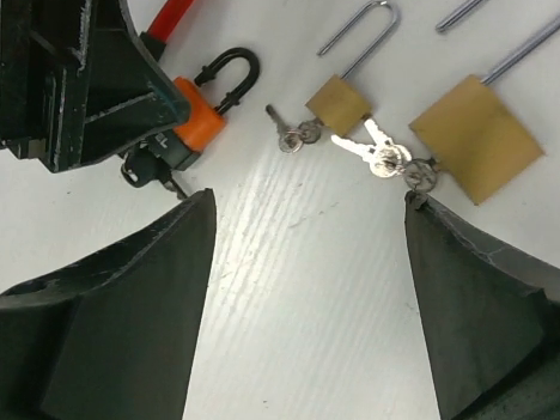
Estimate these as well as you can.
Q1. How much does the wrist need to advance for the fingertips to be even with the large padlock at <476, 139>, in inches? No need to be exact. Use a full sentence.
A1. The axial distance from the jaws to the large padlock at <476, 139> is 3 inches.

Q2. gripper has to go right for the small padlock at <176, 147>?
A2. no

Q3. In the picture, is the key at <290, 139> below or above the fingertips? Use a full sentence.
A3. The key at <290, 139> appears above the fingertips in the picture.

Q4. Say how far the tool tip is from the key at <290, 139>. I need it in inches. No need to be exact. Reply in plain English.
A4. Straight-line range from the fingertips to the key at <290, 139>: 5 inches.

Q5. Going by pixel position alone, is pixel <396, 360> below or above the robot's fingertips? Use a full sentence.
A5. In the 2D image, pixel <396, 360> is below the robot's fingertips.

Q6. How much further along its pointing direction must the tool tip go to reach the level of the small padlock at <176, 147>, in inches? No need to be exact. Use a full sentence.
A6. The along-axis distance from the fingertips to the small padlock at <176, 147> works out to 4 inches.

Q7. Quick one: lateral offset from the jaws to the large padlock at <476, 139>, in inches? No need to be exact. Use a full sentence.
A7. Measured sideways from the fingers, the position of the large padlock at <476, 139> is 3 inches right.

